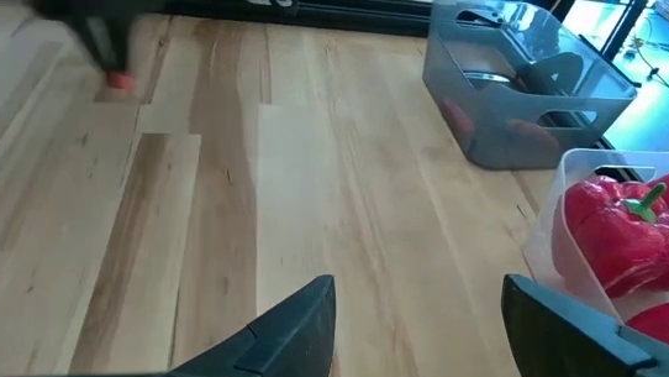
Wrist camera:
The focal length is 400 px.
### Which side of centre would the dark grey plastic bin seen at column 502, row 90 appear on in a copy of this photo wrongly mirrored left-to-right once, right or left? Format: JSON
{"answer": "left"}

### To bring the dark grey plastic bin seen at column 502, row 90 to the middle of the view, should the image content be dragged left or right? Format: JSON
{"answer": "left"}

